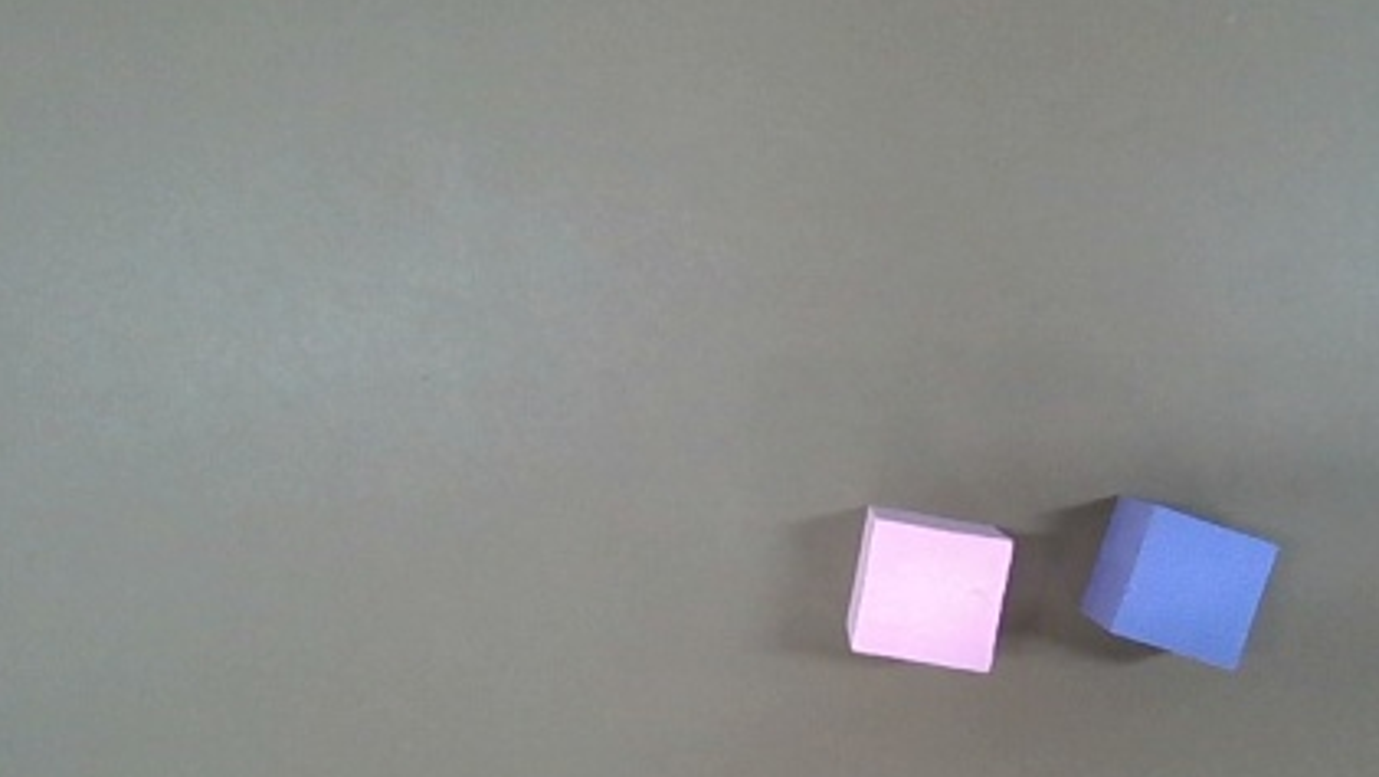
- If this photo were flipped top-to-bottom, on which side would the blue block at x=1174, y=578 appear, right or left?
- Right
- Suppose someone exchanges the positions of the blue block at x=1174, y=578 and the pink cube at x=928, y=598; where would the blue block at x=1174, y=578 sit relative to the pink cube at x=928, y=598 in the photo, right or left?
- Left
